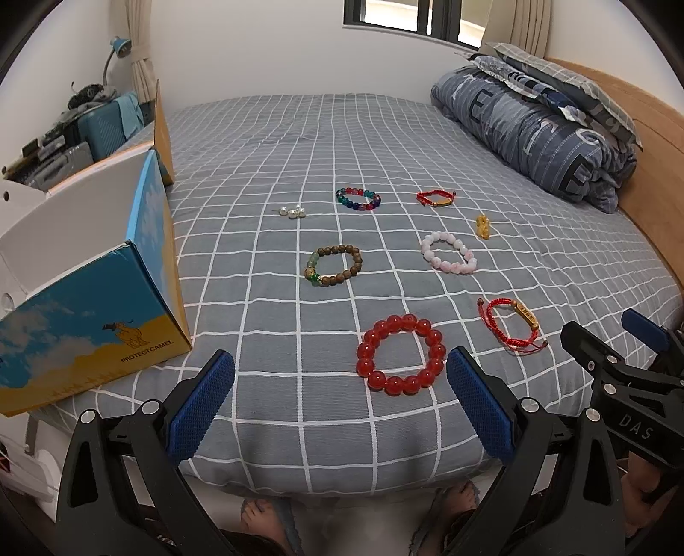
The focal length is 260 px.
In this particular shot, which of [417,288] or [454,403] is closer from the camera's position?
[454,403]

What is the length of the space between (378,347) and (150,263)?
0.181 m

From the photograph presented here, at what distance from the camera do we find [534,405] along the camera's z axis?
0.061m

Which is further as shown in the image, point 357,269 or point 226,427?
point 357,269

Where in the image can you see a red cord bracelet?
(513, 323)

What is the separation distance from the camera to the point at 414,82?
971 mm

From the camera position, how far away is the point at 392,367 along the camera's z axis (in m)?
0.191

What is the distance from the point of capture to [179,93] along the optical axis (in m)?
0.882

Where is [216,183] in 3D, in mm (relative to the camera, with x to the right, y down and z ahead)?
(-222, -175, 411)

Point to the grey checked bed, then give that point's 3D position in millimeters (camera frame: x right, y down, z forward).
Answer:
[299,128], at (-132, -490, 735)

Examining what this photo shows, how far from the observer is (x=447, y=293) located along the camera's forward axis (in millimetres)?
250

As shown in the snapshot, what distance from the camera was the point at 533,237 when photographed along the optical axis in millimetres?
347

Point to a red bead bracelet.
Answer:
(401, 360)

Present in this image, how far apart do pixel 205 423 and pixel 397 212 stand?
1.108 ft

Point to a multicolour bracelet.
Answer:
(358, 198)

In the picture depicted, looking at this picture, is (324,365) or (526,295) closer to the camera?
(324,365)

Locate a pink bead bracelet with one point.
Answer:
(447, 252)

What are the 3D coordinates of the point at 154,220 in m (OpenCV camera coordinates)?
(-0.167, -0.055, 0.189)

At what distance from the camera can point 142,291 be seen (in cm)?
13.2

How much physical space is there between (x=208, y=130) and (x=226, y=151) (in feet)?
1.073

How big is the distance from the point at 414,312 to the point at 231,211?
27.6 cm

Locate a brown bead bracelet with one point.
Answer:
(334, 264)

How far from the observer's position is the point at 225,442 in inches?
5.77
